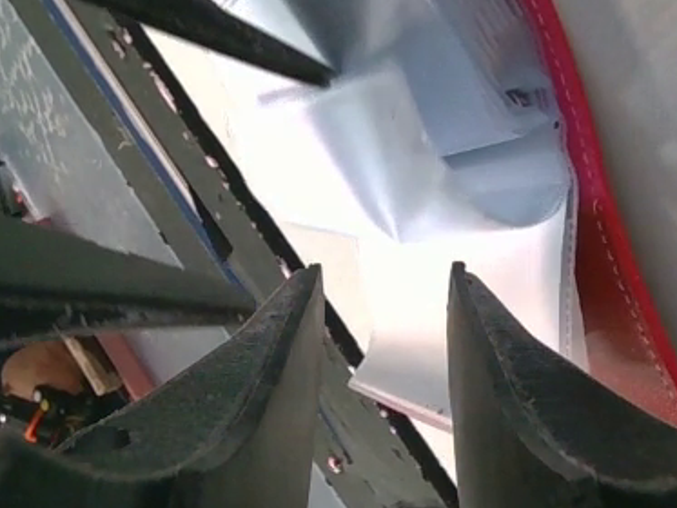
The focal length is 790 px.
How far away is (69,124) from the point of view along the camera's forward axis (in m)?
0.471

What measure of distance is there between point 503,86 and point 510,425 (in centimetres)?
7.9

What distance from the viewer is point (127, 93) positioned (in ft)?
1.185

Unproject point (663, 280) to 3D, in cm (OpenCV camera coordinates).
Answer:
(6.3, 0.5, 14.9)

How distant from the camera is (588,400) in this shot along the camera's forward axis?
3.36 inches

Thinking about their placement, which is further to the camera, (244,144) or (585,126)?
(244,144)

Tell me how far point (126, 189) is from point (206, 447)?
382 mm

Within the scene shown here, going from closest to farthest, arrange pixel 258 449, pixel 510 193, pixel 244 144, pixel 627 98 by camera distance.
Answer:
pixel 258 449 < pixel 627 98 < pixel 510 193 < pixel 244 144

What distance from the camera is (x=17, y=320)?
0.473 feet

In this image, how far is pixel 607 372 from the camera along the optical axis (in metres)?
0.168

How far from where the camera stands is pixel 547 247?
0.508 ft

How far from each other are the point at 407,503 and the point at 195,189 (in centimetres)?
16.4

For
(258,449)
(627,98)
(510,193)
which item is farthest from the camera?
(510,193)

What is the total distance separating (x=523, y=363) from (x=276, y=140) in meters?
0.114

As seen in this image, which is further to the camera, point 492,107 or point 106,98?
point 106,98

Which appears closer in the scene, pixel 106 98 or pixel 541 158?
pixel 541 158

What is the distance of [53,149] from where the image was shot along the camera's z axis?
1.817 ft

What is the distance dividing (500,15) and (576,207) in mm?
39

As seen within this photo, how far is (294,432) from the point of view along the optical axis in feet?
0.341

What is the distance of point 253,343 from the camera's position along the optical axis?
0.346ft

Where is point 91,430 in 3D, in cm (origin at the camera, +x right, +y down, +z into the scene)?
(-2.4, 1.7, 8.0)

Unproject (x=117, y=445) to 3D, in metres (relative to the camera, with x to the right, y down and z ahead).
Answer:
(-0.020, 0.017, 0.073)

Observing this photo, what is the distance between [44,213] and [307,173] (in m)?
0.615
